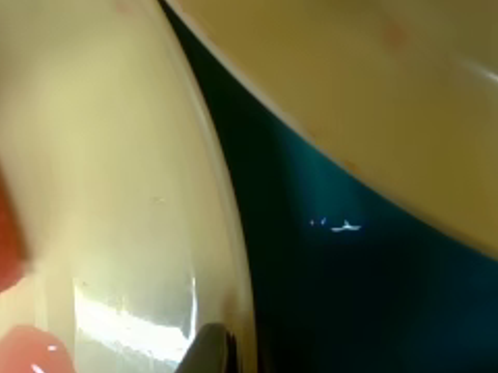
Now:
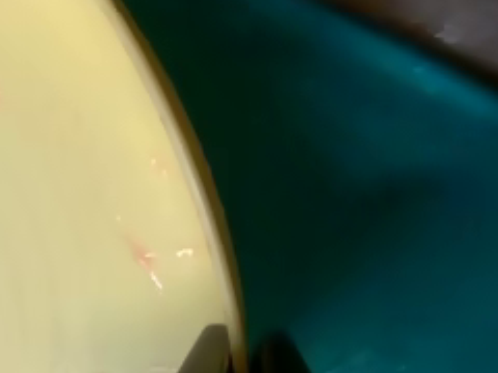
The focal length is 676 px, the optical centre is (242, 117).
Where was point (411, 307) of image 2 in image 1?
out of view
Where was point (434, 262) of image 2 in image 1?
out of view
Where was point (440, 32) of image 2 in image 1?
out of view
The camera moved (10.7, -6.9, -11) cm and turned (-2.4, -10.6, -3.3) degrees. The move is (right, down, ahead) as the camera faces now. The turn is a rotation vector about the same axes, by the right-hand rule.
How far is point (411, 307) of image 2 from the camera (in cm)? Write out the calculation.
Match in image 1: out of view, so can't triangulate
Depth ≈ 14.0 cm
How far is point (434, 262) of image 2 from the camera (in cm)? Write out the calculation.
Match in image 1: out of view, so can't triangulate
Depth ≈ 13.6 cm
